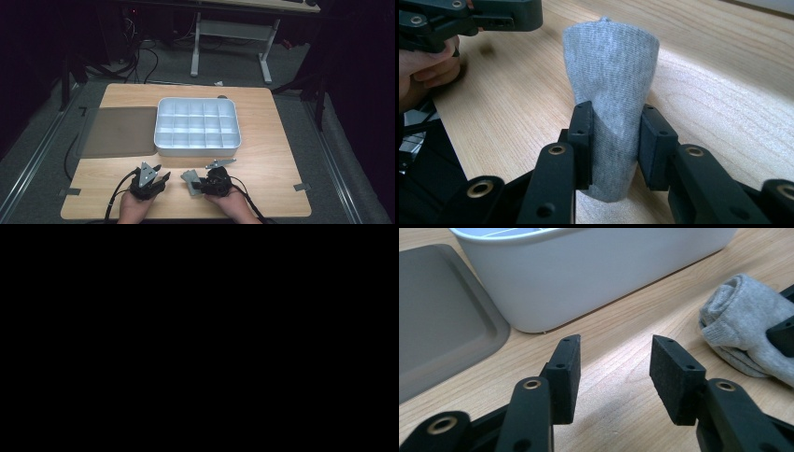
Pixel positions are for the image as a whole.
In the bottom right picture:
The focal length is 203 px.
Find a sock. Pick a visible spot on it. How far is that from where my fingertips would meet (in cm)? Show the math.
Where the fingertips would meet: pixel (613, 353), depth ≈ 11.4 cm
Sock: pixel (746, 330), depth ≈ 12.0 cm
Ahead = object depth - fingertip depth = 12.0 - 11.4 = 0.6 cm
Right of the fingertips ≈ 8.0 cm
Down from the fingertips ≈ -1.3 cm
Distance = √(ahead² + right² + down²) = √(0.6² + 8.0² + (-1.3)²) = 8.1 cm
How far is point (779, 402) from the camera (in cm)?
12.7
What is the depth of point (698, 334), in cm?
16.5
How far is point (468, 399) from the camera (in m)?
0.130
